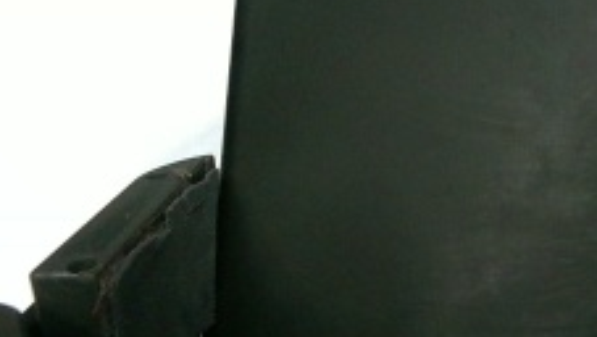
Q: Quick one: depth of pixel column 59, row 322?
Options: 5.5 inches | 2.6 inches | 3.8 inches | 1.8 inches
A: 2.6 inches
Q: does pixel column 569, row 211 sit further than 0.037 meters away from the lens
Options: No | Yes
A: Yes
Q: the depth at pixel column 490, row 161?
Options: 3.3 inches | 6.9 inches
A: 3.3 inches
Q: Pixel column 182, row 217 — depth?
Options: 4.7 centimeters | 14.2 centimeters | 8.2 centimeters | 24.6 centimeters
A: 8.2 centimeters
